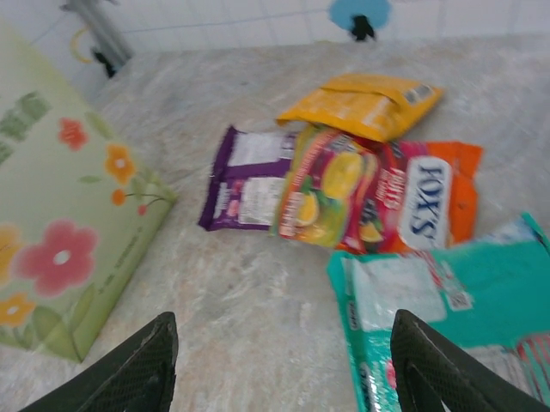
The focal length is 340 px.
Give the along-axis distance from the fingertip plane to the teal packet located at [438, 293]. Use a full sentence.
Answer:
In the gripper's forward direction, the gap from the tips to the teal packet located at [438, 293] measures 10.7 centimeters.
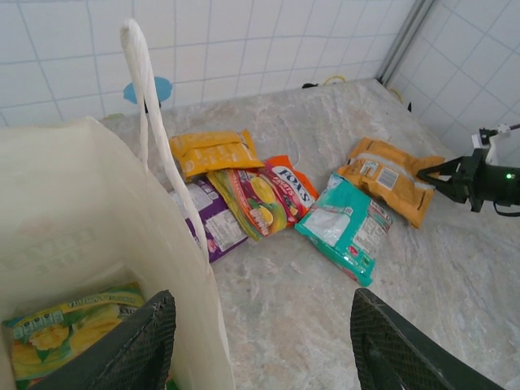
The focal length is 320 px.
Give the along-axis distance from the fingertip plane to the yellow-green packet located at [66, 329]. Use a full sentence.
Answer:
In the gripper's forward direction, the gap from the tips to the yellow-green packet located at [66, 329] measures 15.2 centimeters.
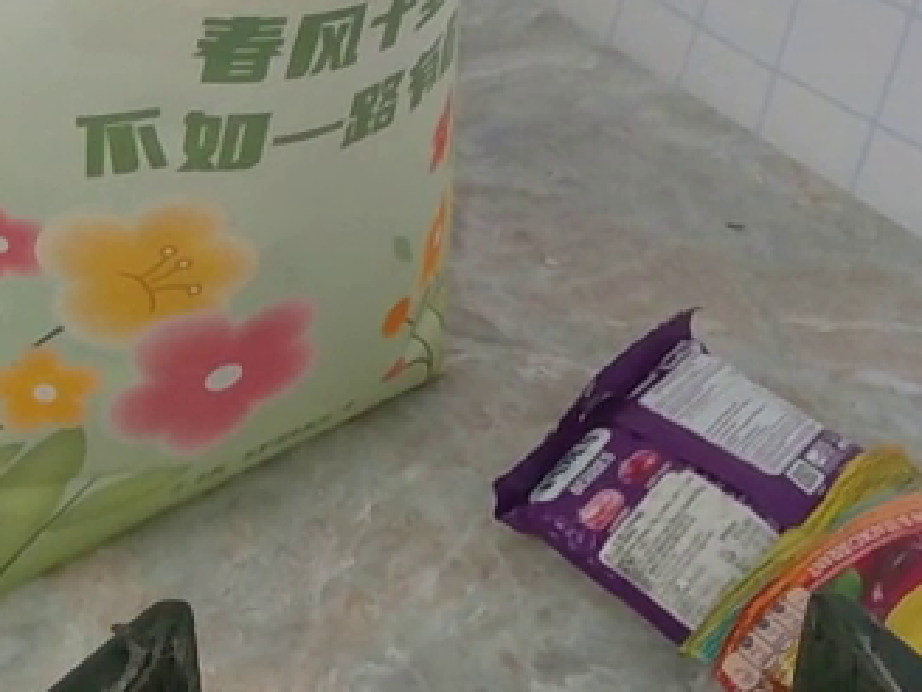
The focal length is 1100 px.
Give the along-axis distance from the fingertip plane to the purple packet located at [673, 485]. Use a full sentence.
Answer:
In the gripper's forward direction, the gap from the tips to the purple packet located at [673, 485] measures 25.4 centimeters.
